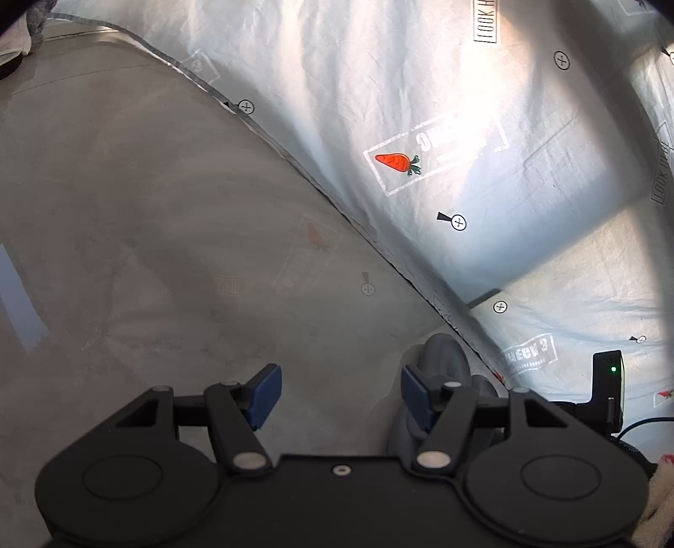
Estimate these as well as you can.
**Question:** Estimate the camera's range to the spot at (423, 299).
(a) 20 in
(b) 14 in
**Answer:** a

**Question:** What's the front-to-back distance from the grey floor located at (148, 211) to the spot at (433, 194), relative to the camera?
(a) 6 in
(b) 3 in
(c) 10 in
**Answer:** c

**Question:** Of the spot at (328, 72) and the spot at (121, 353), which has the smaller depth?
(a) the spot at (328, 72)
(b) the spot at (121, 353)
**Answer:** b

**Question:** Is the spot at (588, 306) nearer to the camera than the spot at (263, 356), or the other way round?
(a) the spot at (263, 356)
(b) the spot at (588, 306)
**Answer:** a

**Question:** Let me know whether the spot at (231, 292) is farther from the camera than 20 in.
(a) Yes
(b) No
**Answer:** b

